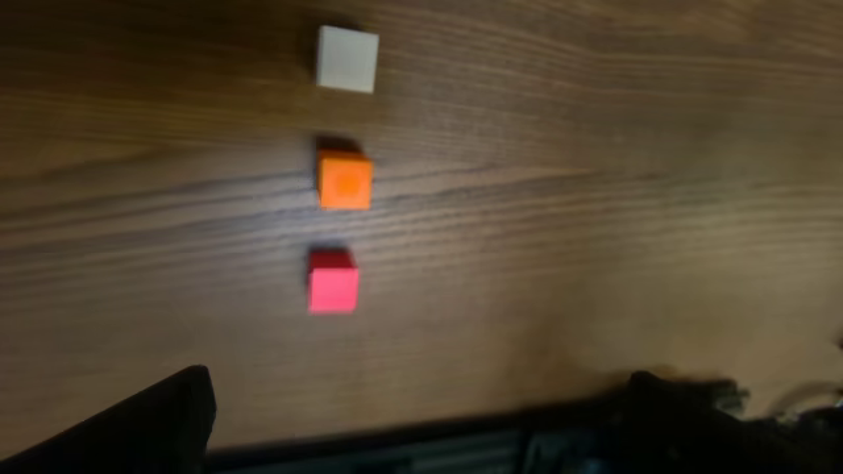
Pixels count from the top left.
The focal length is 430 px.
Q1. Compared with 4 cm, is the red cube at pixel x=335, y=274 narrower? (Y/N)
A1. Y

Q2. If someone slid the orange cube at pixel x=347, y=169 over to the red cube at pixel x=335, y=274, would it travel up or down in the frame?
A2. down

